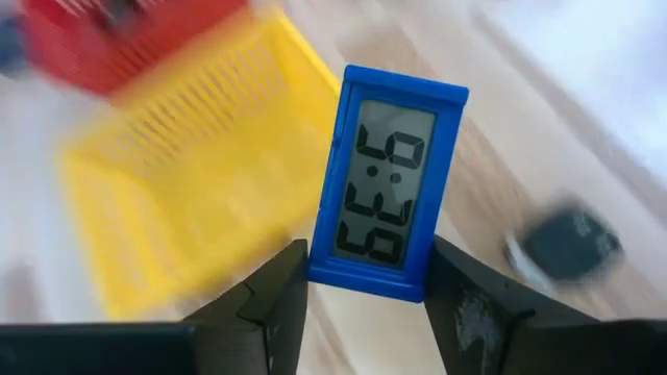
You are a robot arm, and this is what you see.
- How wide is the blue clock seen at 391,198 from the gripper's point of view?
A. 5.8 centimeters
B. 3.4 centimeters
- B
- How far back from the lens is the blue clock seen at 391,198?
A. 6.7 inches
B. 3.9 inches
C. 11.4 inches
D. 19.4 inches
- B
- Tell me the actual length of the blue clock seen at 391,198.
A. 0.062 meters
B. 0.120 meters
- A
